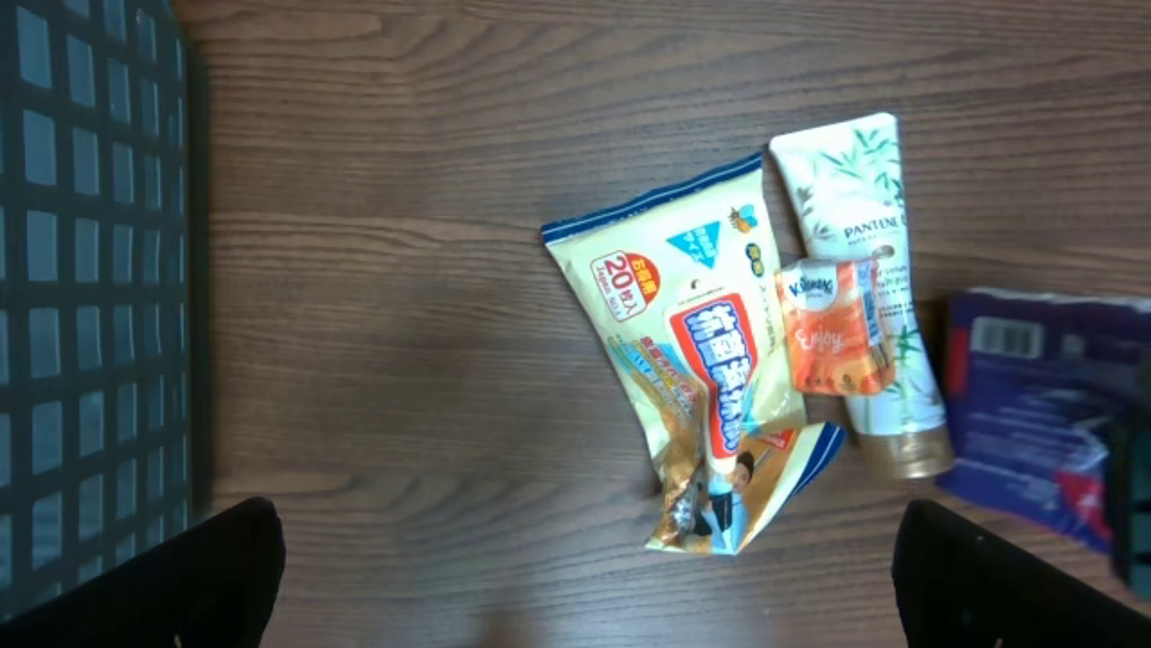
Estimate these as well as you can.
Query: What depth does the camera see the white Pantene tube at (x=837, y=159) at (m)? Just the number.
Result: 0.34
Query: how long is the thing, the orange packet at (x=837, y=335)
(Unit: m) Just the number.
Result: 0.08
